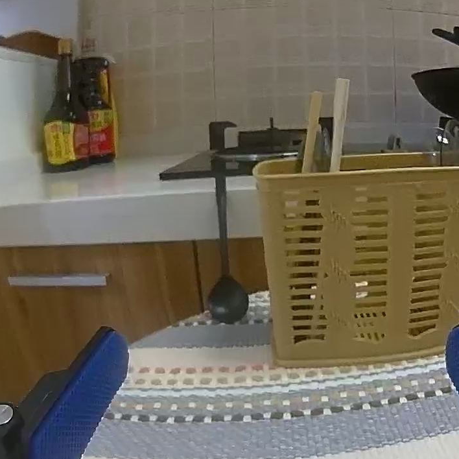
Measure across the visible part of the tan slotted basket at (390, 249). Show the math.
True span ≈ 16.1 cm
Edges: (383, 153), (395, 359)
Apparent span = √((395 − 383)² + (359 − 153)²) = 206 px
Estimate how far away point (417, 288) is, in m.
0.27
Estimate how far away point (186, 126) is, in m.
0.94
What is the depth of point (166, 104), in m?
0.92
